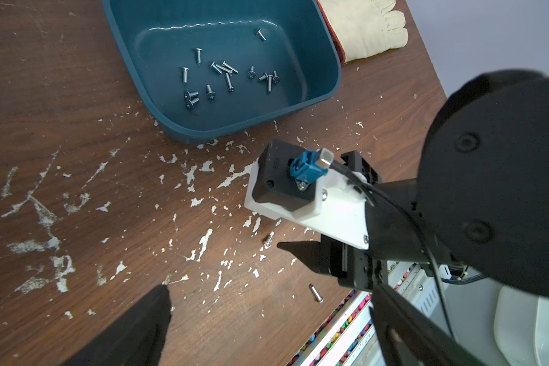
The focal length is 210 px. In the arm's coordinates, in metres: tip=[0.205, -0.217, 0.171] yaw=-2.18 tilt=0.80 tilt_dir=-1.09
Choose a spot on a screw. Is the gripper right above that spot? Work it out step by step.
Screw: pixel (314, 291)
Where the gripper would land: (207, 255)
Gap right in the image ≈ 0.143 m
Gap up in the image ≈ -0.051 m
Image right, in the arm's axes = (cos(yaw), sin(yaw)) = (cos(-2.18), sin(-2.18)) = (-0.572, -0.820)
Image up, in the arm's axes = (-sin(yaw), cos(yaw)) = (0.820, -0.572)
Move = gap right × image right + gap up × image up = 0.143 × (-0.572, -0.820) + (-0.051) × (0.820, -0.572) = (-0.124, -0.088) m
Goal = tip + move = (0.205, -0.217) + (-0.124, -0.088) = (0.081, -0.305) m
Length of the move = √((-0.124)² + (-0.088)²) = 0.152 m
Lined up (within 0.02 m)? 0.152 ≥ 0.02, so no
